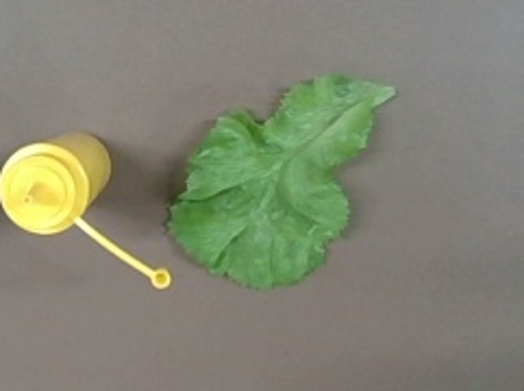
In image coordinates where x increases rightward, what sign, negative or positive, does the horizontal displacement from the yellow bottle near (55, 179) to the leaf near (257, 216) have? Positive.
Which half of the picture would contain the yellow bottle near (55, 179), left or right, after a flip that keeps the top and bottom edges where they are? Right.
